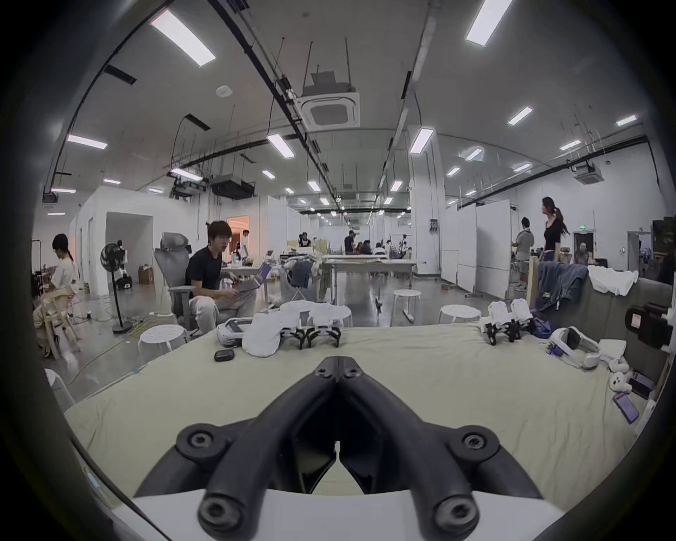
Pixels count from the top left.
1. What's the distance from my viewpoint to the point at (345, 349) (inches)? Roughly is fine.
The depth is 32 inches.
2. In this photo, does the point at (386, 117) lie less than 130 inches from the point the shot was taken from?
nope
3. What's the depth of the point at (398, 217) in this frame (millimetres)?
Roughly 7108 millimetres.
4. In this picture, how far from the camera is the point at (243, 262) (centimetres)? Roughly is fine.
264 centimetres.
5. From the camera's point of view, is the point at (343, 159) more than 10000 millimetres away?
nope
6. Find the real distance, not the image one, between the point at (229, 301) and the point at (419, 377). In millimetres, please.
About 1550 millimetres.
